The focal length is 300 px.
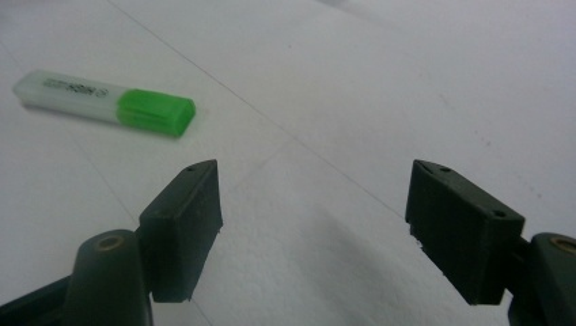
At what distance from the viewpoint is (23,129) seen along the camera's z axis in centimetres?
18.4

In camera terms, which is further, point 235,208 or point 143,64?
point 143,64

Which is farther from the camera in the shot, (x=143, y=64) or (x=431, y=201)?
(x=143, y=64)

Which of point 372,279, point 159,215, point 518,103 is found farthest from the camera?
point 518,103

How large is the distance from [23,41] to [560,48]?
1.335 ft

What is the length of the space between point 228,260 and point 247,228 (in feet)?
0.06

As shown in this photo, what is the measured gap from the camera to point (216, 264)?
0.436 ft

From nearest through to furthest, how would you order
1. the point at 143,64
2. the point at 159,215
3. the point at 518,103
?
the point at 159,215 < the point at 518,103 < the point at 143,64

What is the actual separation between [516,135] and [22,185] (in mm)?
277

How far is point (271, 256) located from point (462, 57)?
0.19 metres

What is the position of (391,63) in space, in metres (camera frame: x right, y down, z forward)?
(0.073, -0.070, 0.203)

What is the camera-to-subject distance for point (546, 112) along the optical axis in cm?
17.4

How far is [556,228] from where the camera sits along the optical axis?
0.444 feet

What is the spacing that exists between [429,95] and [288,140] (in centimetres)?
9.5

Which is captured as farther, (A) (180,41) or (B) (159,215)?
(A) (180,41)

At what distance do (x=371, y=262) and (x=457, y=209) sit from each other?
6.4cm

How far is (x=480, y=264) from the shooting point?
0.226 feet

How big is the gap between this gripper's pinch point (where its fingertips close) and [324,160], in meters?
0.05

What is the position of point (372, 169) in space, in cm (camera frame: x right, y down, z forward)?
(4.6, 0.3, 15.7)

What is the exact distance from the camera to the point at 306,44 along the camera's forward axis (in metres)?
0.22

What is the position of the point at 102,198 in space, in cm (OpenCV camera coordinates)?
(-9.7, 1.8, 15.4)

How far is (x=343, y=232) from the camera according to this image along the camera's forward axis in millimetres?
139

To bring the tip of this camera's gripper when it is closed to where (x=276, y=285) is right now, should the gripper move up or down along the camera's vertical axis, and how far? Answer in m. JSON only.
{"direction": "down", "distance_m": 0.044}

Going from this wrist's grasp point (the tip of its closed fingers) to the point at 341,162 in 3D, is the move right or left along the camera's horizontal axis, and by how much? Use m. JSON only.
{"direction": "right", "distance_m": 0.021}

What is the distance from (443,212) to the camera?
81mm

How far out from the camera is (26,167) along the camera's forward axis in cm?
16.7

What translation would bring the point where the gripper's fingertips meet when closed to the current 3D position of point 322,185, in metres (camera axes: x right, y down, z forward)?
(0.010, 0.003, 0.041)
